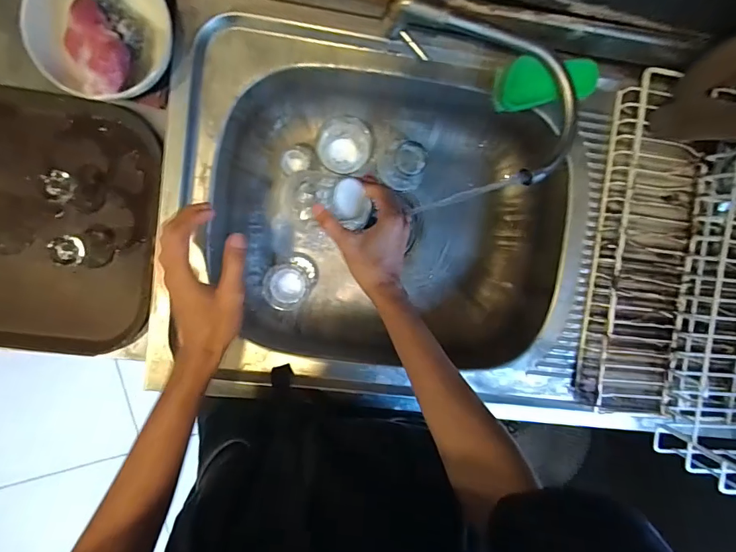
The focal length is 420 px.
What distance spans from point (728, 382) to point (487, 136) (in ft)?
1.60

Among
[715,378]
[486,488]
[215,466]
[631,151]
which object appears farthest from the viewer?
[715,378]

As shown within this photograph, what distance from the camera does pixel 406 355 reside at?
0.44m

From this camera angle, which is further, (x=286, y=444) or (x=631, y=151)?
(x=631, y=151)

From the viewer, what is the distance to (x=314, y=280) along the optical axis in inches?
26.31

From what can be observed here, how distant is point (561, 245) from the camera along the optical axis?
1.887 feet

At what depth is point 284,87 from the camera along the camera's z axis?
0.59 m

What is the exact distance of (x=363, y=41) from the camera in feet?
1.70

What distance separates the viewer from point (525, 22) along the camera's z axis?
46.9 cm

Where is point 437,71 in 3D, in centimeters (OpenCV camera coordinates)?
(8.8, -26.2, 54.1)

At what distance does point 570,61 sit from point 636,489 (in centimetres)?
79.1

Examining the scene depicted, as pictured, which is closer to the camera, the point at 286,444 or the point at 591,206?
the point at 286,444

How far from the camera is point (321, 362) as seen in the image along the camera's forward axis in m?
0.56

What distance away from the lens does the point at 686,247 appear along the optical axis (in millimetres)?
568

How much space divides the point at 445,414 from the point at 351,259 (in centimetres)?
18.8

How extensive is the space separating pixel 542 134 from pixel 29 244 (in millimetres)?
672

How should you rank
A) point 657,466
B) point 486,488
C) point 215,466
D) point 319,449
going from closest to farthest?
point 486,488
point 319,449
point 215,466
point 657,466

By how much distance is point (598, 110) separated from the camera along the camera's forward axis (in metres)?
0.57

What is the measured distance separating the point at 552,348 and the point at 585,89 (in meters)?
0.33

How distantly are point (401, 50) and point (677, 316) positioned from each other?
0.51 meters

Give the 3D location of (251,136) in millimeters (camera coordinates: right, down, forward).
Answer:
(-163, -197, 596)

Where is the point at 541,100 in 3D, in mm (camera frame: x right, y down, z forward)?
(213, -217, 523)

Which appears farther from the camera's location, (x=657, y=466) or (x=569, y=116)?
(x=657, y=466)
